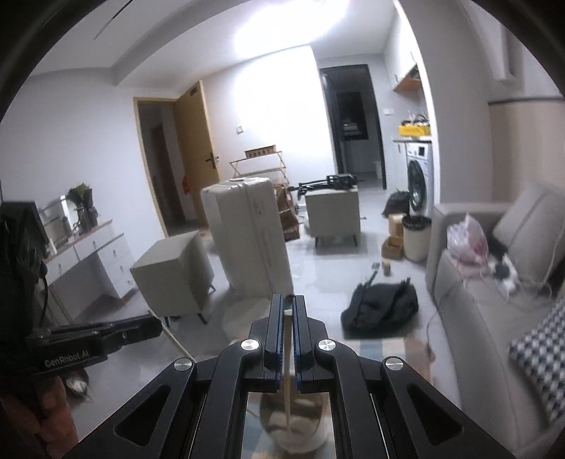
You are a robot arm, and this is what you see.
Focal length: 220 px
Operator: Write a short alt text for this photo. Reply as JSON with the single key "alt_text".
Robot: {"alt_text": "Fisheye view of a bright white room with a grey sofa on the right, an open wooden door at the back left and a black gripper in the foreground."}
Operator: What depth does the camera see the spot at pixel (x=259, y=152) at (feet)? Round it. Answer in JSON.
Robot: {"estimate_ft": 8}
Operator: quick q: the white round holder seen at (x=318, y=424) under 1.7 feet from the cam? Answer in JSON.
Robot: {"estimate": true}
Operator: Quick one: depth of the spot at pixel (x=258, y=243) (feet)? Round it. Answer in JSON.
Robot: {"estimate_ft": 3}
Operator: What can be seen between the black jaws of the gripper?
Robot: A thin, pale stick is visible between the jaws.
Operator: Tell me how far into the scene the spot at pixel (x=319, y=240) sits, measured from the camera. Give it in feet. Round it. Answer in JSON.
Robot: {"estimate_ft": 7}
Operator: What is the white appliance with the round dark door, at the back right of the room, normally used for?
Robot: Washing clothes
